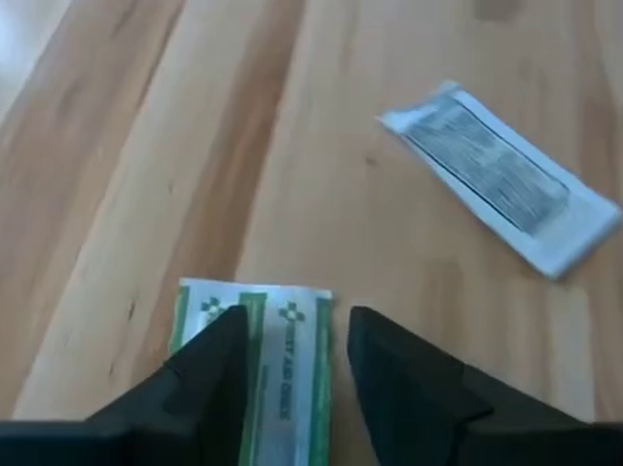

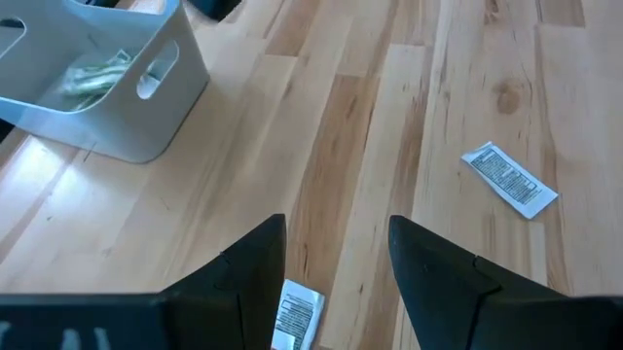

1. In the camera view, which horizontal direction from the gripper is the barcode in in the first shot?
right
